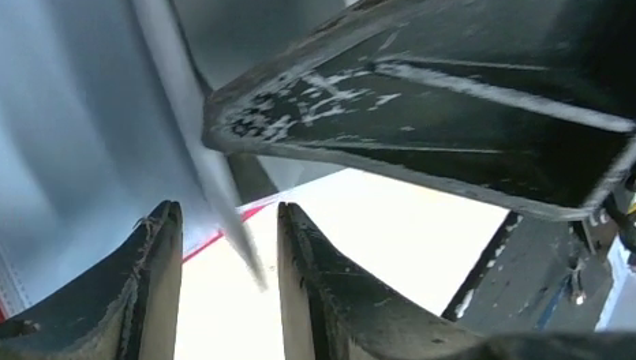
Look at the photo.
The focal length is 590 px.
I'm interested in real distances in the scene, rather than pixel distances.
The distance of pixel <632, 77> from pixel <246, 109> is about 7.1 cm.
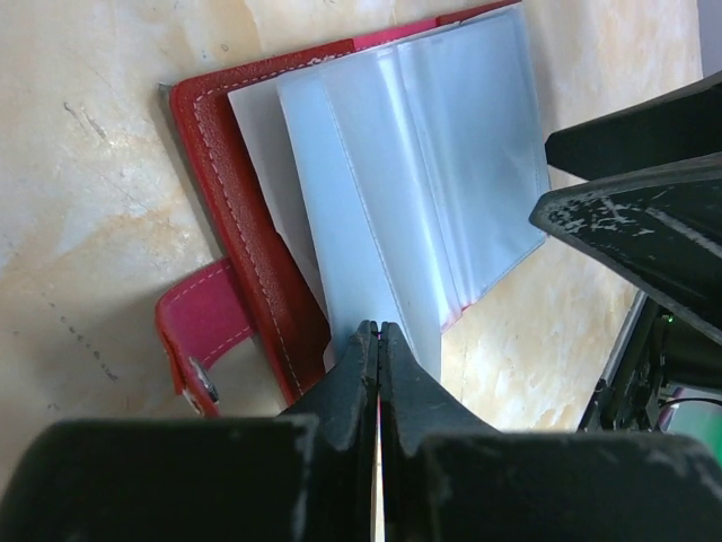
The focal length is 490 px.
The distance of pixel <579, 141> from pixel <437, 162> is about 8.2 cm.
